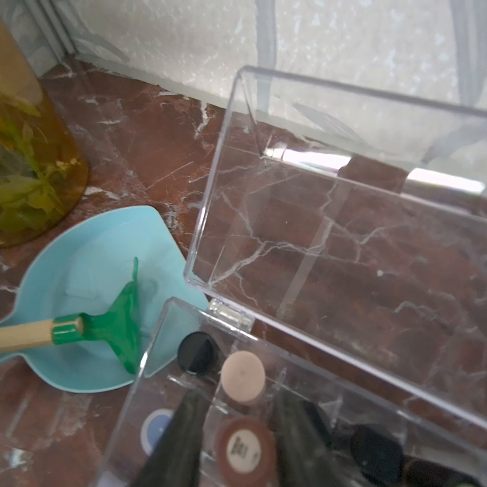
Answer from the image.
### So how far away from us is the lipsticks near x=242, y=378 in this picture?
Approx. 11.3cm.

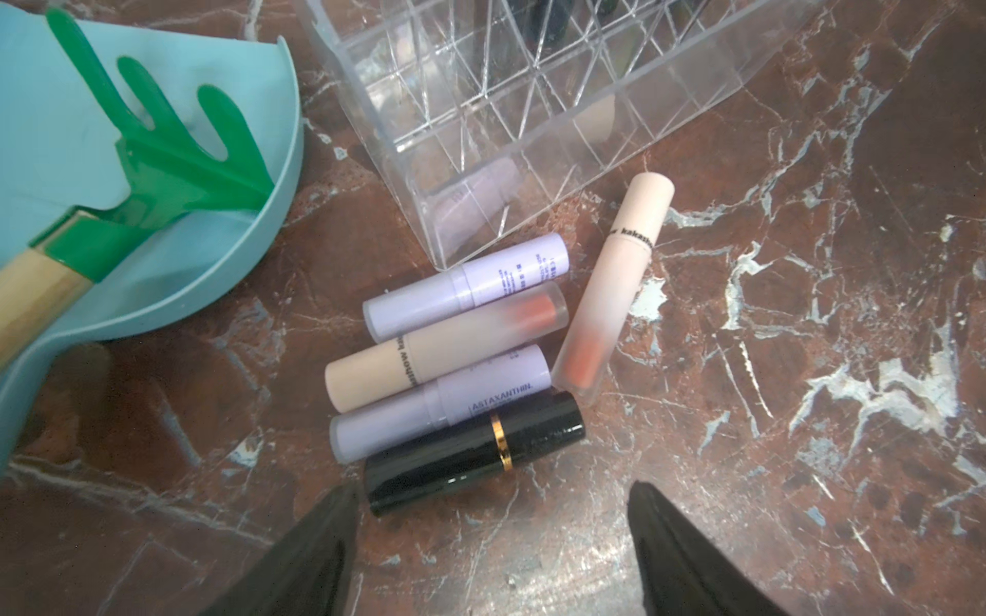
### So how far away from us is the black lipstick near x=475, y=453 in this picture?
Approx. 12.1cm.

